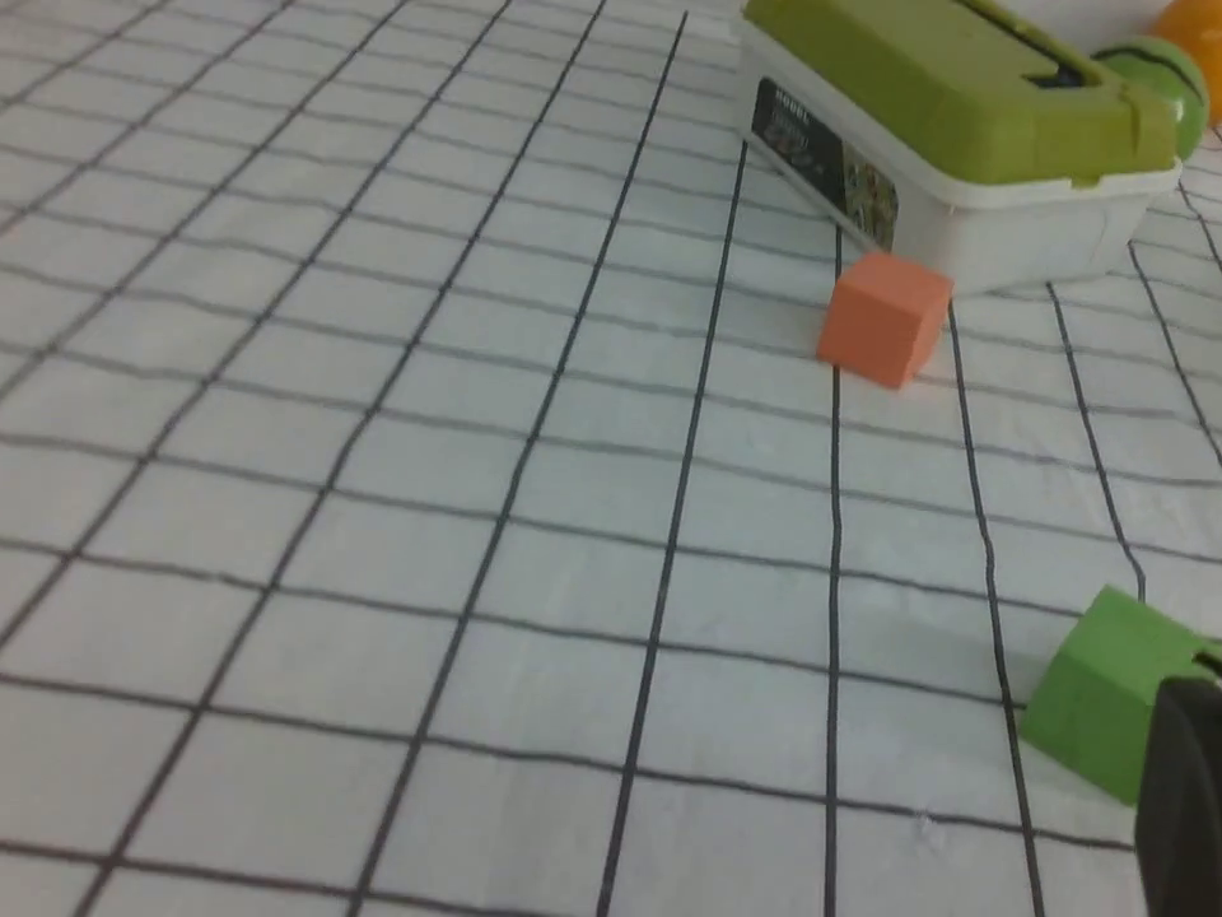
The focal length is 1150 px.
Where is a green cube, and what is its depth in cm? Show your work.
Location: (1105, 688)
Endpoints: (1070, 768), (1164, 616)
Apparent size = √((1164 - 1070)² + (768 - 616)²) = 179 px
Actual size ≈ 4.6 cm
Distance = focal length × actual size / apparent size = 1150 × 4.6 / 179 = 29.6 cm
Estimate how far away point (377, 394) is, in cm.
36.3
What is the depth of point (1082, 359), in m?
0.47
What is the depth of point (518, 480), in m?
0.34
